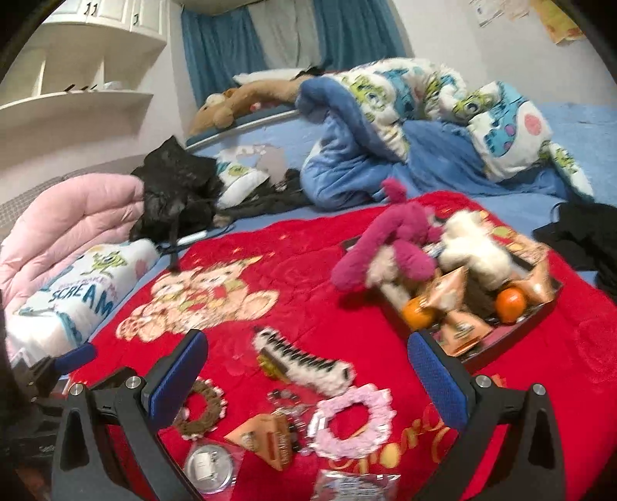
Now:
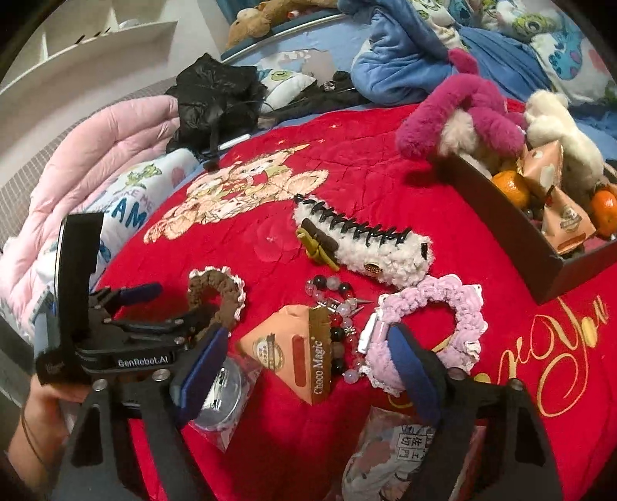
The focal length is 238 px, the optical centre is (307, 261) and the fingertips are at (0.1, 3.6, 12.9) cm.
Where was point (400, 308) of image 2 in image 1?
[333, 408]
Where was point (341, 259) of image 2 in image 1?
[290, 378]
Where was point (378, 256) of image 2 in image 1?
[315, 378]
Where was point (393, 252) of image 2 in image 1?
[324, 376]
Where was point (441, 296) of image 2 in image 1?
[359, 400]
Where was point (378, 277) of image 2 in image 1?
[316, 390]
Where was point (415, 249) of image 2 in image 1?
[339, 375]
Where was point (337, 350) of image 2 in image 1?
[293, 437]
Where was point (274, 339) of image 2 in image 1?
[253, 434]
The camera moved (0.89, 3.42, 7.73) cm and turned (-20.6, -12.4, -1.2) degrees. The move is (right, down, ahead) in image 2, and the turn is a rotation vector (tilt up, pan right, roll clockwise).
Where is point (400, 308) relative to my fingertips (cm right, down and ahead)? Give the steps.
Same point in image 1: (333, 408)
Lens distortion: too large to triangulate
Estimated depth ≈ 12.1 cm
Right of the camera ≈ 5.1 cm
Down from the camera ≈ 2.6 cm
From the fingertips = (right, down, depth) - fingertips = (5.1, 2.6, 12.1) - (0.1, 3.6, 12.9) = (5.0, -1.0, -0.8) cm
Between the fingers? maybe
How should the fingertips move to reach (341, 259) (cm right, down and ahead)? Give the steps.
Same point in image 1: (290, 378)
Lens distortion: too large to triangulate
Estimated depth ≈ 16.7 cm
Right of the camera = (x - centre x) × depth / focal length = (341 - 307) × 16.7 / 238 = 2.4 cm
Down from the camera = (y - centre y) × depth / focal length = (259 - 261) × 16.7 / 238 = -0.1 cm
From the fingertips = (right, down, depth) - fingertips = (2.4, -0.1, 16.7) - (0.1, 3.6, 12.9) = (2.3, -3.7, 3.8) cm
Between the fingers? no
